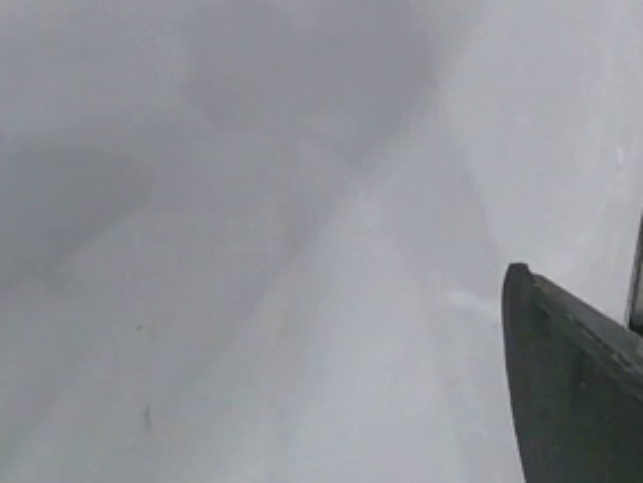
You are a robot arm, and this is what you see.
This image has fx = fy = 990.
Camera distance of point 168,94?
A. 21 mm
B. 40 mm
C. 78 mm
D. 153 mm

D.

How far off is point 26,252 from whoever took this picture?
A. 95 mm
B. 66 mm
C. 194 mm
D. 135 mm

D.

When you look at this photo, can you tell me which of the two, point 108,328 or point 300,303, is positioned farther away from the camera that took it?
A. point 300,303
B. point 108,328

A.

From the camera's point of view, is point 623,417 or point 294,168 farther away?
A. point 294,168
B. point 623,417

A.

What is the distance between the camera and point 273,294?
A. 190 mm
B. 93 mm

A.

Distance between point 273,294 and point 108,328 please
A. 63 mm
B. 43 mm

B.

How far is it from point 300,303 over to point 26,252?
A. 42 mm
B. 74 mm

B.

